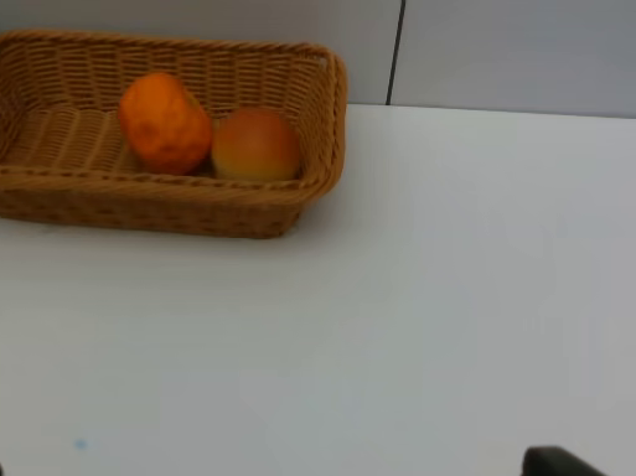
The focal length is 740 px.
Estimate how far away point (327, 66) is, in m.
0.585
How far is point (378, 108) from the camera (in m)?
0.660
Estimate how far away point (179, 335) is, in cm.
48.5
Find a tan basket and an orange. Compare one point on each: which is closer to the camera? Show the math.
Tan basket: at (22, 133), depth ≈ 62.4 cm
Orange: at (166, 127), depth ≈ 52.7 cm
Comparison: 52.7 < 62.4
Answer: orange
